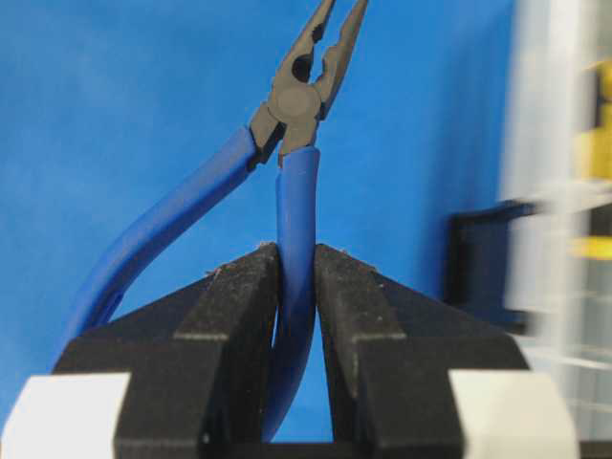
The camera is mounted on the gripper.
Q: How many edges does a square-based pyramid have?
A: Eight edges
Q: Identify the one closer to the camera: the nipper at (x=297, y=191) or pixel (x=116, y=32).
A: Of the nipper at (x=297, y=191) and pixel (x=116, y=32), the camera is closer to the nipper at (x=297, y=191).
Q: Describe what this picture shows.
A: A dark gripper holds a pair of open pliers with blue handles above a blue surface, with some blurry objects along the right side.
Q: Which is the closer of the two, pixel (x=444, y=315) or pixel (x=96, y=215)?
A: For pixel (x=444, y=315) versus pixel (x=96, y=215), closer to the camera is pixel (x=444, y=315).
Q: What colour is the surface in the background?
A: The background is a plain blue surface.
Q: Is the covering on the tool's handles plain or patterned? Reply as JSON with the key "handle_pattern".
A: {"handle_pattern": "plain"}
Q: What distance is pixel (x=93, y=119) from the camera at in centimetres?
A: The distance from the camera to pixel (x=93, y=119) comes out to 29 cm.
Q: the depth at pixel (x=93, y=384) in centimetres?
A: Measured from the camera, pixel (x=93, y=384) is 8 cm away.
